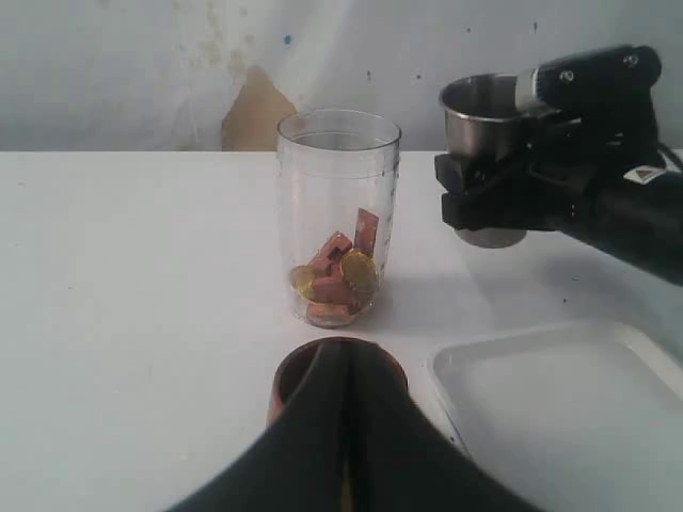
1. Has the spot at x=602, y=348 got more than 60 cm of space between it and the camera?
no
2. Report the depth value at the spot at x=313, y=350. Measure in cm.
Roughly 27.9 cm.
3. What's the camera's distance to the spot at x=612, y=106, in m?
Roughly 0.303 m from the viewpoint.
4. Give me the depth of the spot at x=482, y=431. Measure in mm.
About 329 mm.
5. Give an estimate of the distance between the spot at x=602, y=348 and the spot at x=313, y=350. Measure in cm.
Best guess: 24.3 cm.
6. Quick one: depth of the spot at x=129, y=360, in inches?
The depth is 14.7 in.
